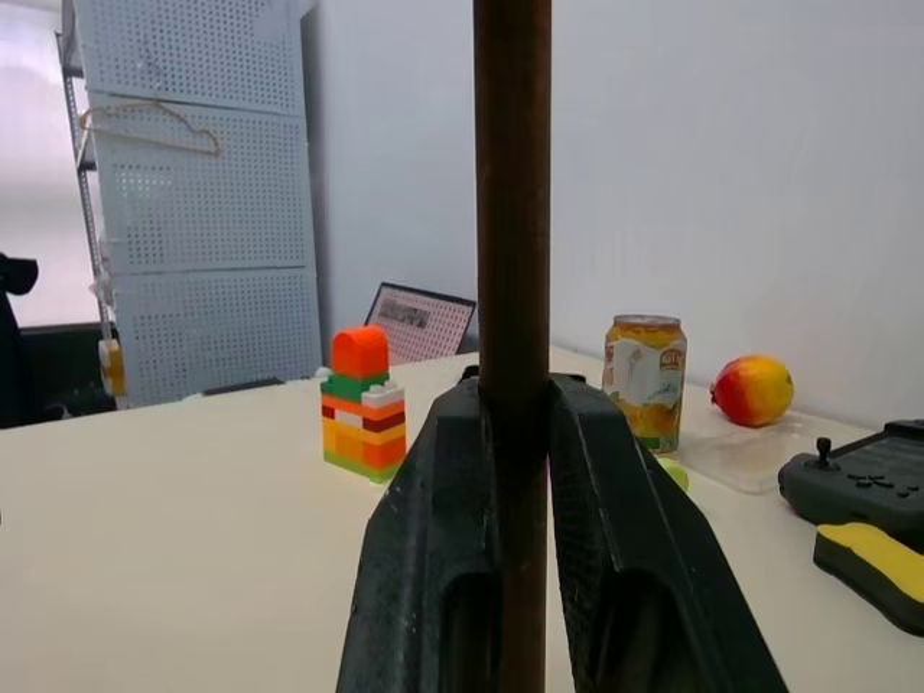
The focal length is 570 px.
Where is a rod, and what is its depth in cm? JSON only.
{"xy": [511, 28], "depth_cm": 8.0}
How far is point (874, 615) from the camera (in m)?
0.287
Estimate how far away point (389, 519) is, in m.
0.069
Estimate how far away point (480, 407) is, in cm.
8.6
